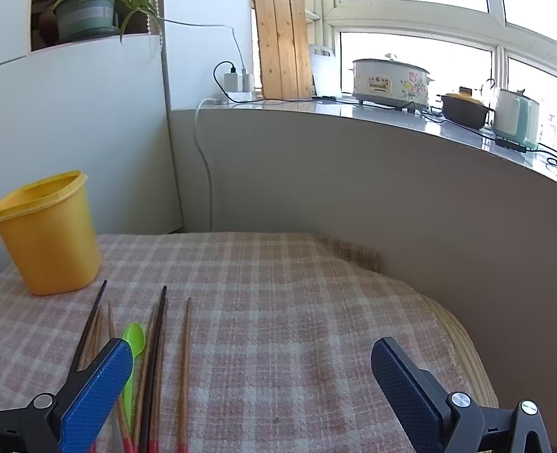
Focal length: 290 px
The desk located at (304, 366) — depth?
around 23.4 cm
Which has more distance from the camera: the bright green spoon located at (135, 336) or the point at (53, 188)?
the point at (53, 188)
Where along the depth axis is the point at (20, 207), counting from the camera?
around 22.7 cm
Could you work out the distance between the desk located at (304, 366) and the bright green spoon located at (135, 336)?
around 17.1 cm
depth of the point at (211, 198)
around 62.2 cm
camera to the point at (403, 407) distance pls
around 7.1 cm
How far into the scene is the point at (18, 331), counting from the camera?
around 22.6 cm
